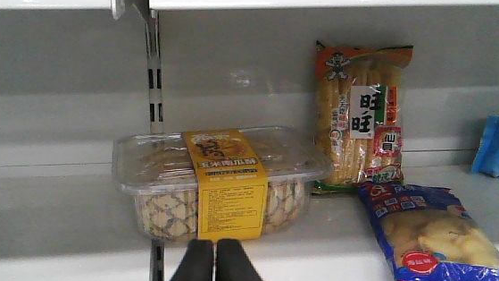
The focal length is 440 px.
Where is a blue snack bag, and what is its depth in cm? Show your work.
Position in the image: (487, 157)
Edge pixels: (486, 125), (486, 173)
Apparent size = 173 - 125 = 48 px
Actual size: about 7.2 cm
Distance from the camera = focal length * actual size / apparent size = 440 * 7.2 / 48 = 66.0 cm
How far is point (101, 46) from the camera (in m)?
0.586
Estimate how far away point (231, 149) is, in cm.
50.0
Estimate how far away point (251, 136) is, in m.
0.547
